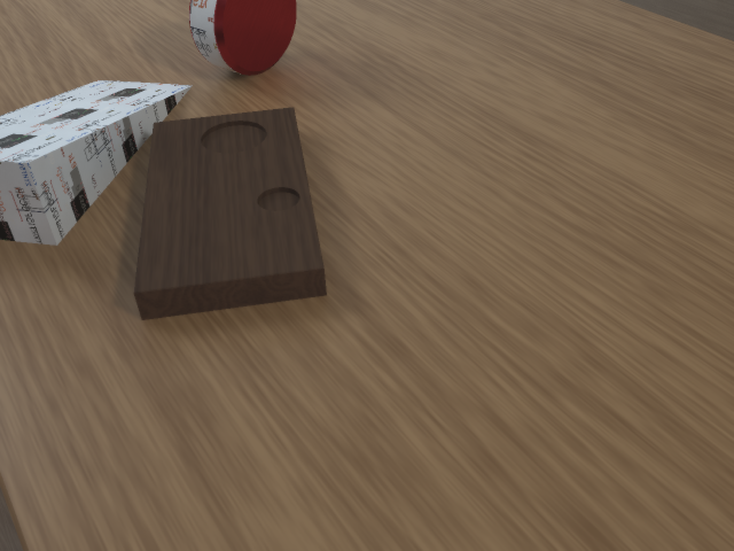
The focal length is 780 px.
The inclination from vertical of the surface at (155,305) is 0°.
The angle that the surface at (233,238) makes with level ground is 0°.
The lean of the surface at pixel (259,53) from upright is 0°.
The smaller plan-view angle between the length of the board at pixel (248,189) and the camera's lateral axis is 81°.
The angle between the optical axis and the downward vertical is 51°.
